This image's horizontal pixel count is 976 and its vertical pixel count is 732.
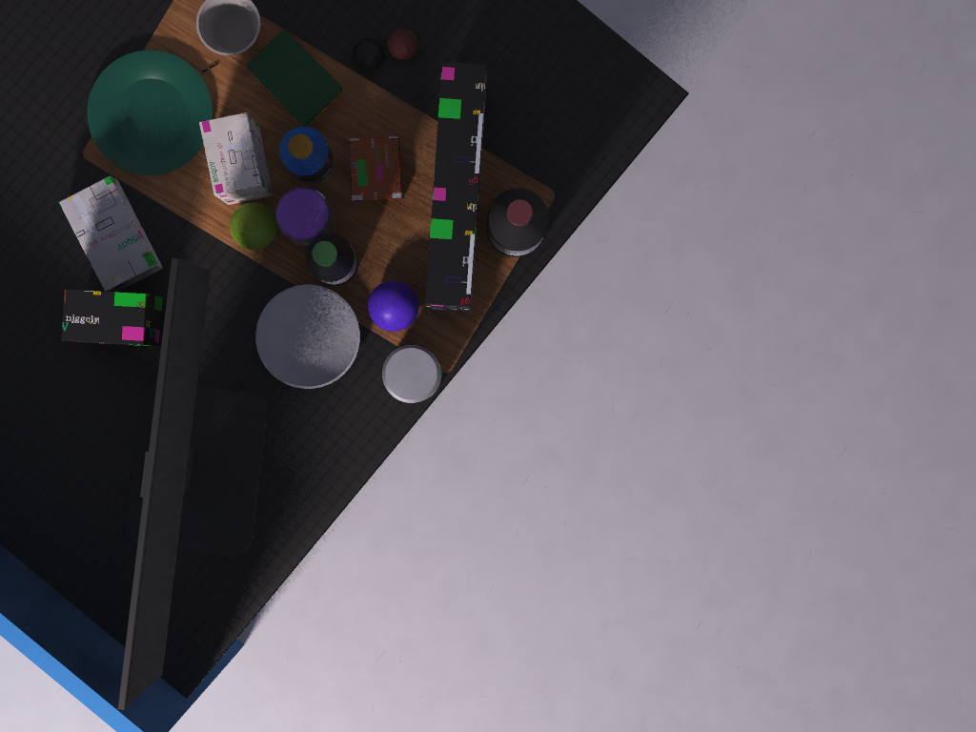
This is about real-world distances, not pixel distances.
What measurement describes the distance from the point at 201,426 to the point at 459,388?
0.777 m

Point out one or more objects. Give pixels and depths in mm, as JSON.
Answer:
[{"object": "jar", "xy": [304, 215], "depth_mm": 2985}, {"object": "ball", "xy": [402, 44], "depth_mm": 3055}]

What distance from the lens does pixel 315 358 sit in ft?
10.127

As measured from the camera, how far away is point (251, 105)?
309.2cm

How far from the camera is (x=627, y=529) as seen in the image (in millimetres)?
3783

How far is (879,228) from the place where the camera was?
3788 millimetres

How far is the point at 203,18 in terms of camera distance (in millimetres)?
3029

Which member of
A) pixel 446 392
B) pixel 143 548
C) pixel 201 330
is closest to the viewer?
pixel 143 548

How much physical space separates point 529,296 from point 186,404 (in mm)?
1029

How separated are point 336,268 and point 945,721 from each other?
1.442m

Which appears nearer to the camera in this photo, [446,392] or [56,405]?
[56,405]

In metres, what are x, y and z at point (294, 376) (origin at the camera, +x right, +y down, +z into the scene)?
(-0.252, 0.014, 3.074)

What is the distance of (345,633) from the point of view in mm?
3780

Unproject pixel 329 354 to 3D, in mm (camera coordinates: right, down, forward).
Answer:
(-208, -16, 3087)

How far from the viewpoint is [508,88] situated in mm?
3096

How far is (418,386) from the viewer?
298.1 cm

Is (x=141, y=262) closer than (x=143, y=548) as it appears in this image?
No

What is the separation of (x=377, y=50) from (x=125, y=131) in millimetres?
349
